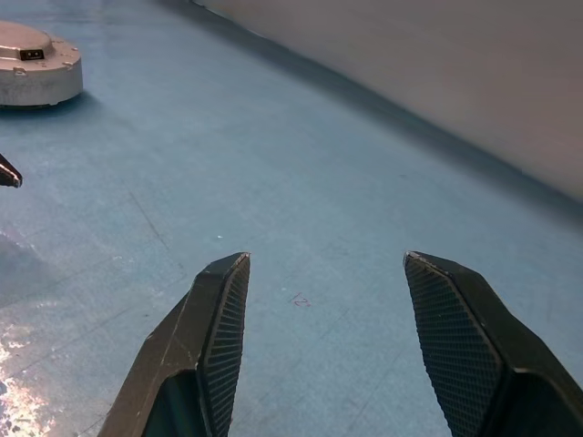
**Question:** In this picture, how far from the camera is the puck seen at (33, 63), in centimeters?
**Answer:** Close to 31.8 cm.

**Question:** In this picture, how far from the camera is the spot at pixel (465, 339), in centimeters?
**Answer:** Close to 7.3 cm.

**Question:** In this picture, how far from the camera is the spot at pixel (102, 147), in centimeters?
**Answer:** Close to 32.6 cm.

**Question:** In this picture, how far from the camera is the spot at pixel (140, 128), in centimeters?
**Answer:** Close to 36.8 cm.

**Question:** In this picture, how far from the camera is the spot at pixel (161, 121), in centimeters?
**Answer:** Close to 39.0 cm.

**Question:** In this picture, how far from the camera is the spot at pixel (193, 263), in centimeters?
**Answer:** Close to 25.0 cm.

